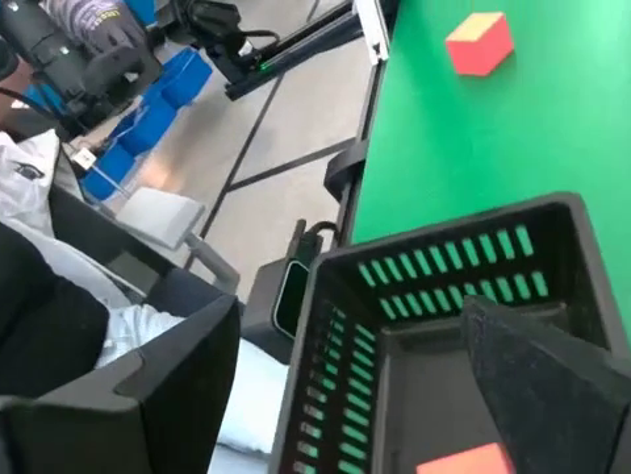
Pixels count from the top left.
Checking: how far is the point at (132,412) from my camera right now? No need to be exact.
About 56 millimetres.

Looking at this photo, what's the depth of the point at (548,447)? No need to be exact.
About 72 millimetres.

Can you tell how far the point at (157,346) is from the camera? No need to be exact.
About 74 millimetres.

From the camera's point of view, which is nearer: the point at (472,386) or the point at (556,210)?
The point at (556,210).

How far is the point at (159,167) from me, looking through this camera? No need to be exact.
About 3148 millimetres.

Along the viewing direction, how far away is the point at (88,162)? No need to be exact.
About 2480 millimetres.

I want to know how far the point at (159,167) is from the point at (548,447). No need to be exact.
About 3349 millimetres.

